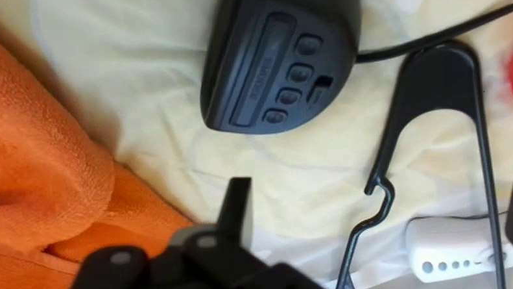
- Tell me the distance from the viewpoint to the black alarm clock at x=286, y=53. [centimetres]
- Approximately 20.6 cm.
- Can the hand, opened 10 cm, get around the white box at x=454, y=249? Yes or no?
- yes
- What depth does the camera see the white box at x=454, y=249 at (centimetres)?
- It's 35.7 cm away.
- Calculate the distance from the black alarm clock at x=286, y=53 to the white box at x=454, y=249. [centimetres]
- The distance is about 22.9 cm.
